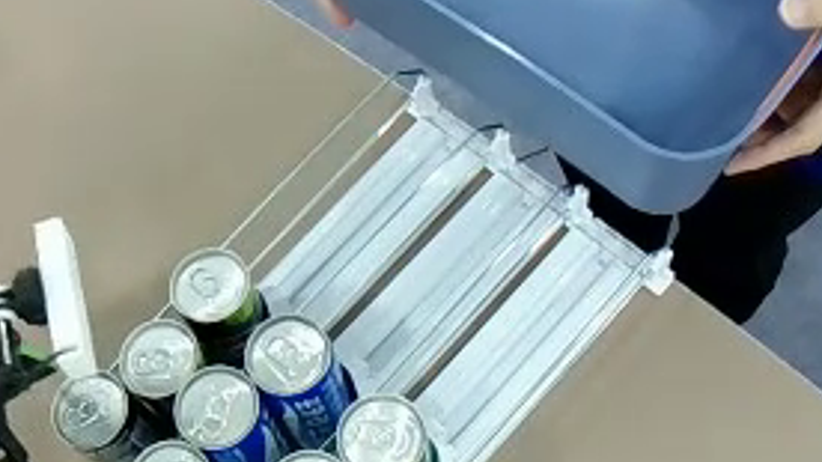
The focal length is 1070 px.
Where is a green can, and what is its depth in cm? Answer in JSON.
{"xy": [388, 448], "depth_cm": 60.5}
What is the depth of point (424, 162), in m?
0.81
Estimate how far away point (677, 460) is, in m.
0.71
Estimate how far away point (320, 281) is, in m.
0.79
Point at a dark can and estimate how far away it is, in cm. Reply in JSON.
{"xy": [296, 365], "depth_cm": 62.8}
